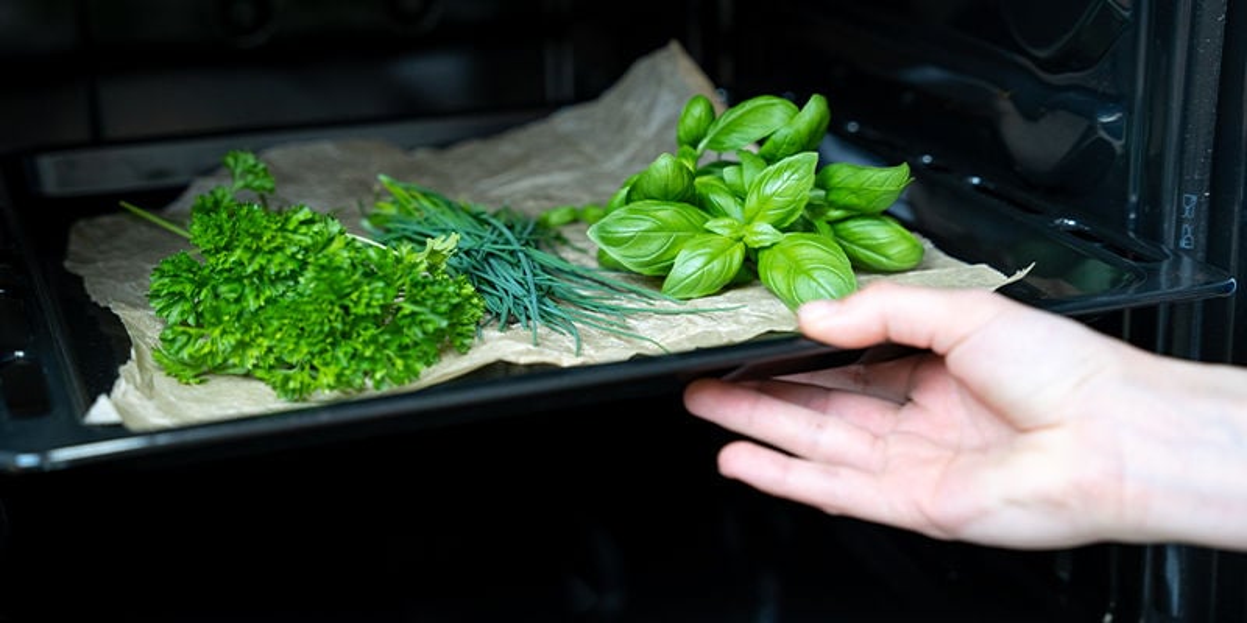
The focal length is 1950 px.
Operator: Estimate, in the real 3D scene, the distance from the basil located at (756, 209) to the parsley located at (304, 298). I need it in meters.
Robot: 0.172 m
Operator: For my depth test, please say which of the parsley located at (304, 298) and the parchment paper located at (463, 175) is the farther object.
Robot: the parchment paper
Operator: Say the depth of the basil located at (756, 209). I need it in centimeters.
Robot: 71.1 cm
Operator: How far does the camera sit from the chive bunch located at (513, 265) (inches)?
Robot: 29.2 in
